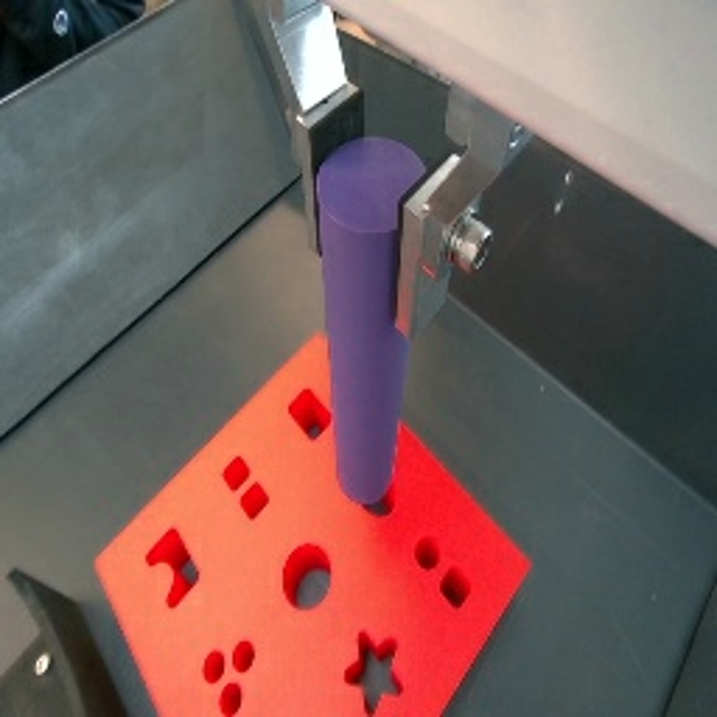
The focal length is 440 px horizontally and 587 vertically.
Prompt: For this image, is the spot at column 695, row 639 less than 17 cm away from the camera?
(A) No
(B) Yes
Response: A

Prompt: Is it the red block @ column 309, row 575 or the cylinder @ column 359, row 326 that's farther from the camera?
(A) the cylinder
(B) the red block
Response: B

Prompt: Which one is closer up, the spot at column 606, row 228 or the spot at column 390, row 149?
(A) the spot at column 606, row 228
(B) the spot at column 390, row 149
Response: B

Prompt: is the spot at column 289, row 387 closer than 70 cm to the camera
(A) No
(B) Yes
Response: B

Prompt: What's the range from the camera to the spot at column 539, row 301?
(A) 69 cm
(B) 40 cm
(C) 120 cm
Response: B

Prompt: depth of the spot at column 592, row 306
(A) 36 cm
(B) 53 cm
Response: A

